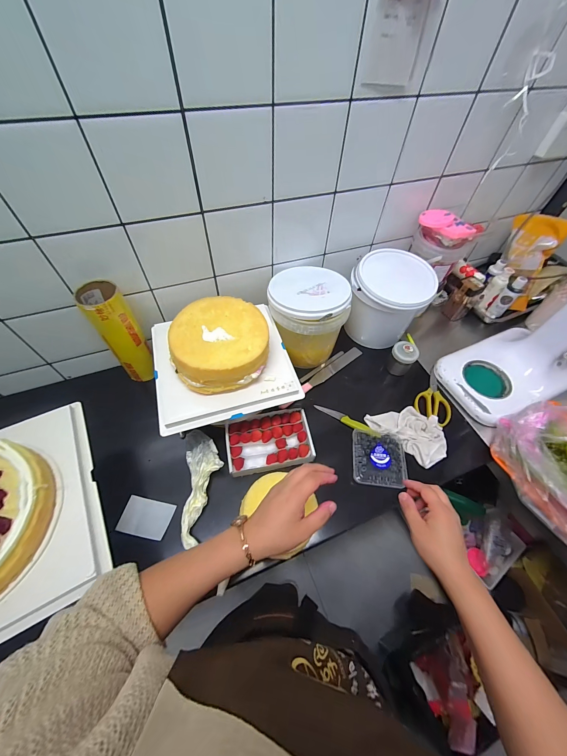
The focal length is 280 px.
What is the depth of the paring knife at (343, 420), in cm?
70.3
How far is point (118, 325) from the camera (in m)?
0.618
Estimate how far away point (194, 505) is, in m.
0.574
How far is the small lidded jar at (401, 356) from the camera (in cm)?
77.1
